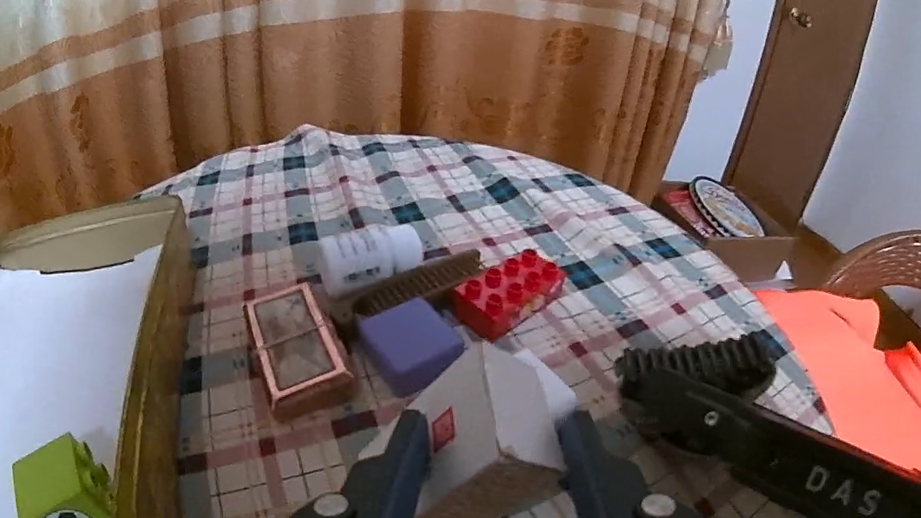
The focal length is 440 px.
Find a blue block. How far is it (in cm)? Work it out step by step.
Position in the image: (409, 342)
Edges: (376, 365), (443, 319)
Size in pixels = √((443 - 376)² + (365 - 319)²) = 81 px
Real size ≈ 4.0 cm
Distance = focal length × real size / size in pixels = 440 × 4.0 / 81 = 21.7 cm
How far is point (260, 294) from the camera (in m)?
0.236
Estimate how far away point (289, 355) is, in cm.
18.7
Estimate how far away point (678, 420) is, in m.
0.145
